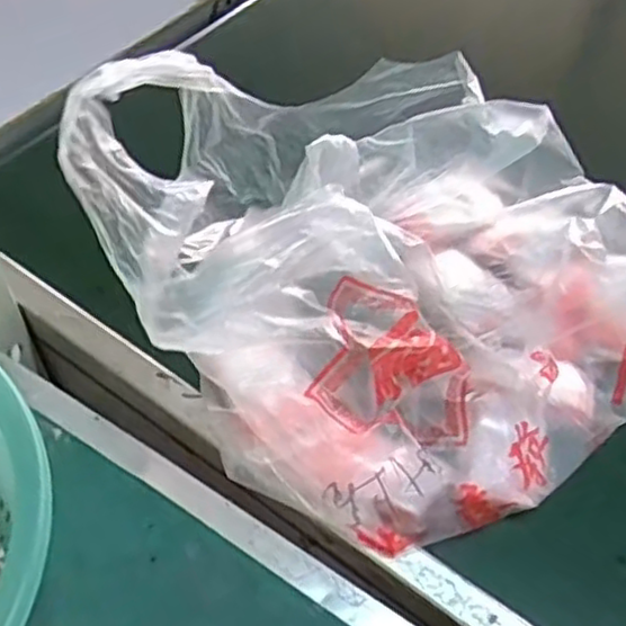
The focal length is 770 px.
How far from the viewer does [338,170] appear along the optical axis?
1.663ft

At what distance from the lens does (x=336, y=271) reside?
436mm

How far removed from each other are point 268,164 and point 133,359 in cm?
18.8

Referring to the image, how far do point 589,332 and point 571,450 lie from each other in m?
0.10

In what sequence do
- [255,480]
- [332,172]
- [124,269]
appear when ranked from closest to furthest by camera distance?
[124,269]
[255,480]
[332,172]

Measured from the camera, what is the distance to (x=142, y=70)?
46.2 cm

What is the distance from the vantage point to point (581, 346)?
1.688 ft

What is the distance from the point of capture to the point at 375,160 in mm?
571

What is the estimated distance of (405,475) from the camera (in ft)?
1.37

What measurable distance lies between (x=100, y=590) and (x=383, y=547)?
160 mm

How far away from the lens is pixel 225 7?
2.664 ft

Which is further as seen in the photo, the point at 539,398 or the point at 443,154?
the point at 443,154

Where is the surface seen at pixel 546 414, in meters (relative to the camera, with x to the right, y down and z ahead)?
(0.141, 0.061, 0.463)

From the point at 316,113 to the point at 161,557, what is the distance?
0.34m

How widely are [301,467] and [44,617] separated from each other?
16.1 centimetres

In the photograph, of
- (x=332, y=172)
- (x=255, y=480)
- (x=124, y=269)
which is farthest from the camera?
(x=332, y=172)

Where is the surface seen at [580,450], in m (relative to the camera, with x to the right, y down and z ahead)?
(0.160, 0.082, 0.459)

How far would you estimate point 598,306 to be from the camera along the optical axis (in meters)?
0.50

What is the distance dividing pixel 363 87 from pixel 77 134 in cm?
23.6

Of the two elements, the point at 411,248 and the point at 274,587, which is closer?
the point at 274,587

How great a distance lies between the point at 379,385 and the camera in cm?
44.1

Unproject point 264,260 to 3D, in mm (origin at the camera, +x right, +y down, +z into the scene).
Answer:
(-26, -28, 414)

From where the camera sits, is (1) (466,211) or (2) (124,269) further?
(1) (466,211)
